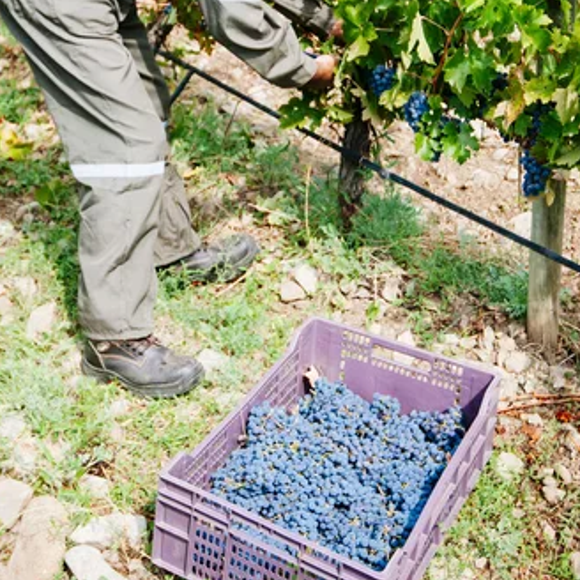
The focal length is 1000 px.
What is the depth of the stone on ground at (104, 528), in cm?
285.4
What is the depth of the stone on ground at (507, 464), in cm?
308.8
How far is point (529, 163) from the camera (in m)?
3.129
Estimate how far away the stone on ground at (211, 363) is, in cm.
350.2
